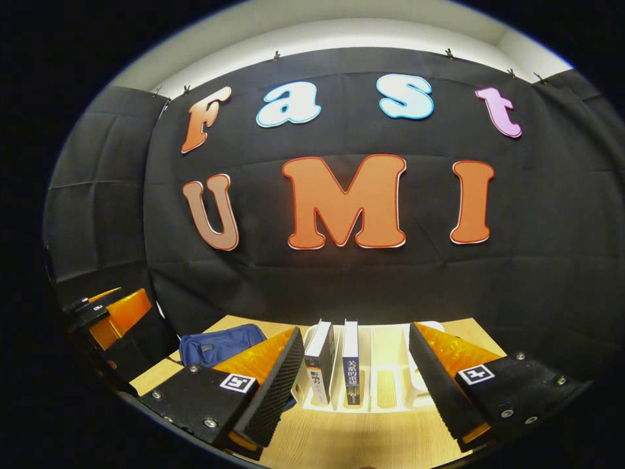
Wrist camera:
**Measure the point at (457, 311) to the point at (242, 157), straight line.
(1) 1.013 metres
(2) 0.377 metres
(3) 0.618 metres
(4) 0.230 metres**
1

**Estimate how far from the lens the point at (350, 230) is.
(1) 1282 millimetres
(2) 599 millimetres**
2

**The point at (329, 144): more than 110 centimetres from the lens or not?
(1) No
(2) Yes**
1

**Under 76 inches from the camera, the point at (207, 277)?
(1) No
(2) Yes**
2

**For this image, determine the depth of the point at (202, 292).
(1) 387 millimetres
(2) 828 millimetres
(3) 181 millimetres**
2

